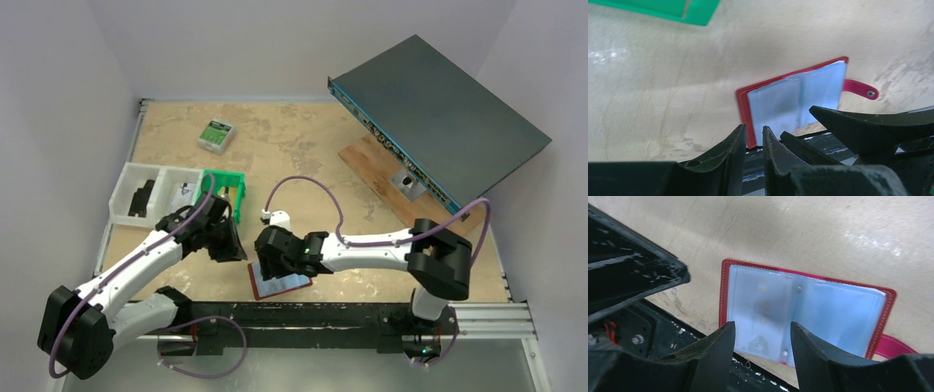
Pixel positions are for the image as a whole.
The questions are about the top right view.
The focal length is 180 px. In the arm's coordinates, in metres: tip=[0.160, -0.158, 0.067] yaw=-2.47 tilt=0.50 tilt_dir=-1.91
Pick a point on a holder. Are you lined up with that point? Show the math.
Holder: at (742, 102)
Going straight down, the gripper lands at: (733, 93)
Offset right in the picture ≈ 0.009 m
Offset up in the picture ≈ -0.014 m
Picture right, in the arm's axes = (cos(yaw), sin(yaw)) = (cos(-2.47), sin(-2.47)) = (-0.783, -0.622)
Picture up, in the arm's axes = (-sin(yaw), cos(yaw)) = (0.622, -0.783)
Move = offset right · picture right + offset up · picture up = 0.009 · (-0.783, -0.622) + (-0.014) · (0.622, -0.783) = (-0.016, 0.005) m
Goal = tip + move = (0.160, -0.158) + (-0.016, 0.005) = (0.144, -0.153) m
Distance to move = √((-0.016)² + 0.005²) = 0.017 m
Lined up (within 0.02 m)? 0.017 < 0.02, so yes
